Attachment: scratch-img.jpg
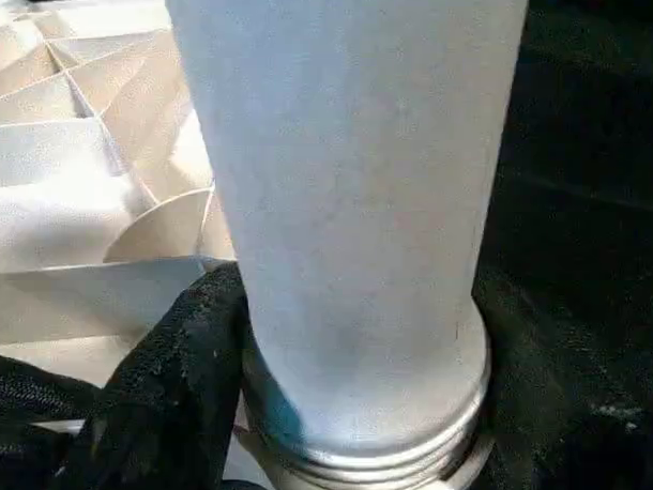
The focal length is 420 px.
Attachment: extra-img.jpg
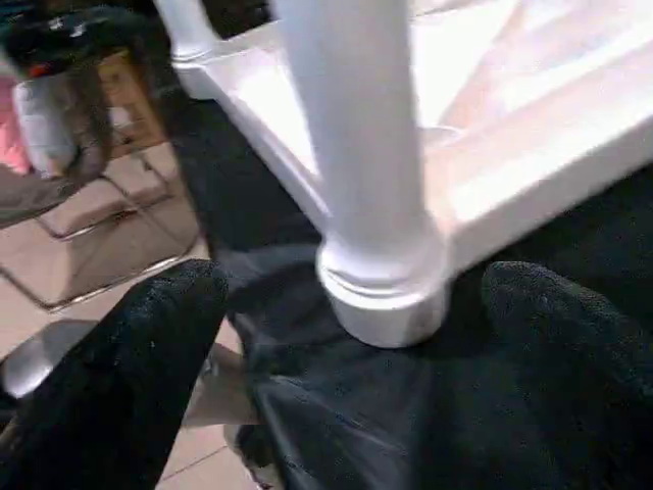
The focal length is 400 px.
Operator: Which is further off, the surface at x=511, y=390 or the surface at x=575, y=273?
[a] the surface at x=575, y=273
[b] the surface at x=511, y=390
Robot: a
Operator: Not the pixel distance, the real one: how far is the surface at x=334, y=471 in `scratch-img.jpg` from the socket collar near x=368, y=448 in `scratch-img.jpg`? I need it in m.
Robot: 0.008 meters
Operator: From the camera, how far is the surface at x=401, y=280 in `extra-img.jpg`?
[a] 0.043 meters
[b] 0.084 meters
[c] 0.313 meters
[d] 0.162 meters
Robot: d
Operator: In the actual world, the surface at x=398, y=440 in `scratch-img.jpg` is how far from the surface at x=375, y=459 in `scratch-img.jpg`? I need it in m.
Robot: 0.005 meters
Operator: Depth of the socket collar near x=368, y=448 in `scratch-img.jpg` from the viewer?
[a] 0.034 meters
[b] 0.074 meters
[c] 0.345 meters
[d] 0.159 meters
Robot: b
